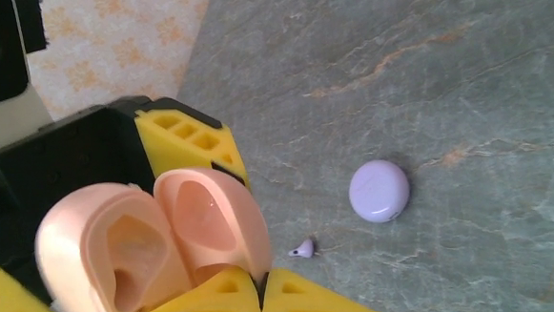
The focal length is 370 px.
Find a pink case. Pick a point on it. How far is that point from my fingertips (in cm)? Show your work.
Where the fingertips would meet: at (265, 287), depth ≈ 9.3 cm
Pink case: at (121, 250), depth ≈ 8.0 cm
Forward = object depth - fingertip depth = 8.0 - 9.3 = -1.3 cm
Right of the fingertips ≈ -3.1 cm
Down from the fingertips ≈ -1.3 cm
Total distance = √(forward² + right² + down²) = √((-1.3)² + (-3.1)² + (-1.3)²) = 3.6 cm
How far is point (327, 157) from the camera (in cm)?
36.3
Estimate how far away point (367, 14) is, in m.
0.369
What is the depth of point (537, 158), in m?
0.226
